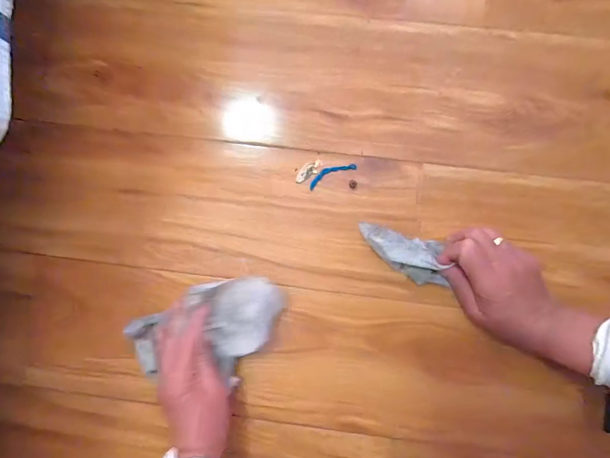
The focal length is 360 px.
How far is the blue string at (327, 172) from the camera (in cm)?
39.3
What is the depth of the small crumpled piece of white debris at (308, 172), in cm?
39.5
